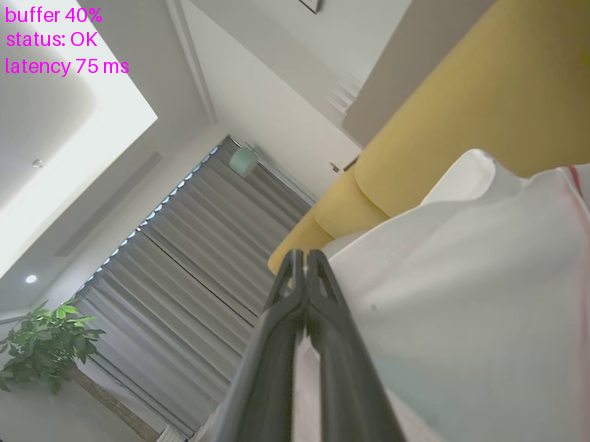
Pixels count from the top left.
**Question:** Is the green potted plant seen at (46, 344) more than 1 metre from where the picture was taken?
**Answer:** yes

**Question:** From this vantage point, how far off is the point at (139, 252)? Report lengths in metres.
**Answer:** roughly 3.36 metres

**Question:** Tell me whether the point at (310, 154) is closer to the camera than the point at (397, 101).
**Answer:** no

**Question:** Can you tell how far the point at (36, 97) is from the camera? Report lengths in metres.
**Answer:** roughly 1.97 metres

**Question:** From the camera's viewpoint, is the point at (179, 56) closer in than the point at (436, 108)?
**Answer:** no

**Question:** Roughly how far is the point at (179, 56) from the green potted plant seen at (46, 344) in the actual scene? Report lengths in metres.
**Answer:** roughly 2.56 metres

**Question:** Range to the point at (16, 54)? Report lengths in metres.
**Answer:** roughly 1.70 metres

